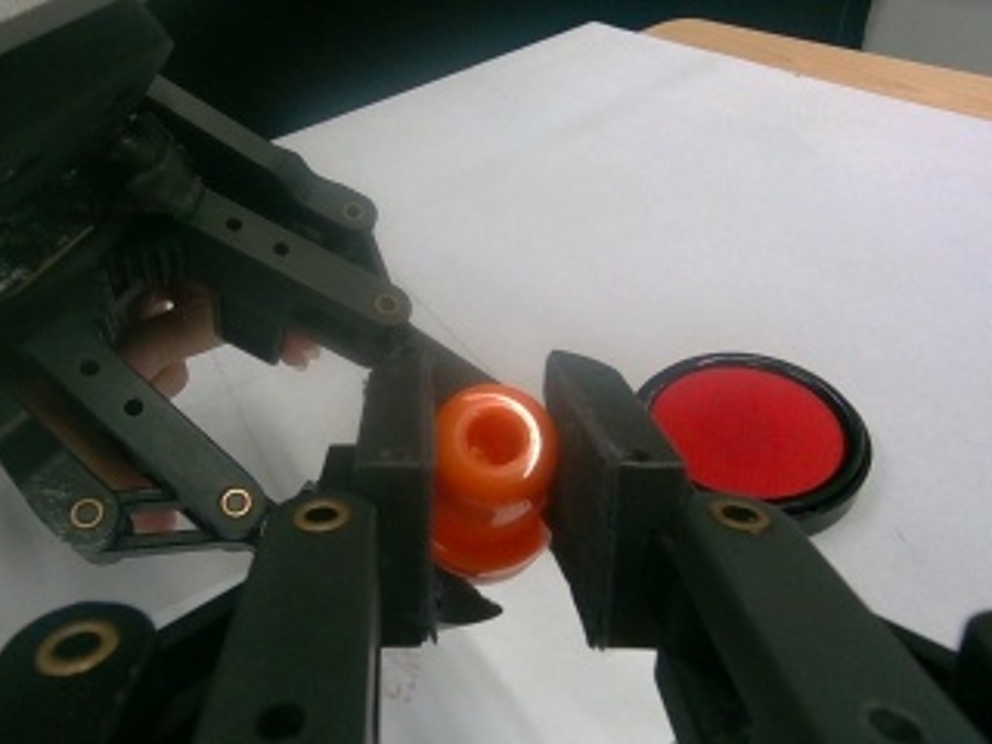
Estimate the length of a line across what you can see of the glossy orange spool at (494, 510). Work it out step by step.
Physical size ≈ 2.8 cm
Edges: (492, 578), (499, 386)
Apparent size = √((499 - 492)² + (578 - 386)²) = 192 px
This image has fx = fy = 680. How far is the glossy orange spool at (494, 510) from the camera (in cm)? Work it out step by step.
Distance = focal length × physical size / apparent size = 680 × 2.8 / 192 = 9.9 cm
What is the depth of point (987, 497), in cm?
19.1
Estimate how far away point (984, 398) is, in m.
0.216
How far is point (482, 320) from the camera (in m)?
0.292
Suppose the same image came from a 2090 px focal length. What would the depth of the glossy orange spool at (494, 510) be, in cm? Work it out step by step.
Distance = focal length × physical size / apparent size = 2090 × 2.8 / 192 = 30.5 cm
